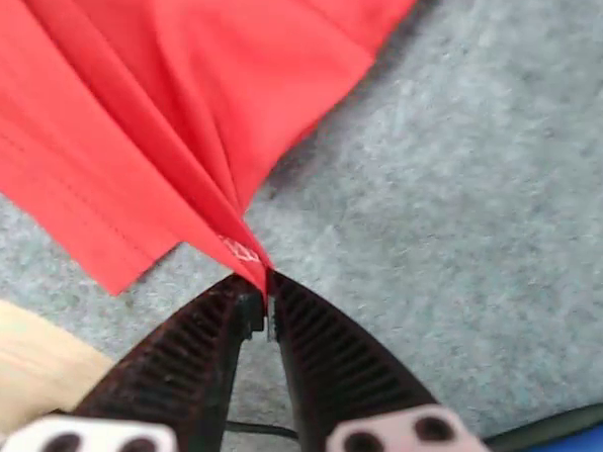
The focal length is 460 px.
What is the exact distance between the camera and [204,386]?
8.9 cm

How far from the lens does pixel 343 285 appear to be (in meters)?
0.165

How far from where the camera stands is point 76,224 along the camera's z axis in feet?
0.477

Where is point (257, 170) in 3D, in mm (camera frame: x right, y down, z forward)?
(-14, -18, 146)

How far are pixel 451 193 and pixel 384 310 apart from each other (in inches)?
1.92

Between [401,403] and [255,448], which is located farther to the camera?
[255,448]

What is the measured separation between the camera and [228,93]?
13.9 cm

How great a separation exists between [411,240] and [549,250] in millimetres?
52

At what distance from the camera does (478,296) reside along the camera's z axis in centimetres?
17.2

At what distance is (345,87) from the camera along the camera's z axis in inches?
5.54

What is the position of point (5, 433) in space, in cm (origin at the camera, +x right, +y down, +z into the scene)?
(-11.6, 8.1, 17.9)

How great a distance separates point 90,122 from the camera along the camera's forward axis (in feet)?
0.442

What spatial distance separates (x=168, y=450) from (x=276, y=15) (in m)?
0.115

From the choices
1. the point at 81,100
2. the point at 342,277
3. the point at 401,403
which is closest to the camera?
the point at 401,403

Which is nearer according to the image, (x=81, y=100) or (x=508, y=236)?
(x=81, y=100)

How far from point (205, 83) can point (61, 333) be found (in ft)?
0.336

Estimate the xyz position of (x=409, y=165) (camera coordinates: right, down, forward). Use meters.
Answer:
(0.036, -0.020, 0.152)

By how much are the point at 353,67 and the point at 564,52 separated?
0.067 m

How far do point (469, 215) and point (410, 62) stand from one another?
5.7 cm

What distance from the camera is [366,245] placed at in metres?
0.161

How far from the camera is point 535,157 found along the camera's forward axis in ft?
0.511

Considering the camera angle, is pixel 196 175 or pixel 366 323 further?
pixel 366 323

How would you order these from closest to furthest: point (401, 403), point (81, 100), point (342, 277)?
point (401, 403) → point (81, 100) → point (342, 277)
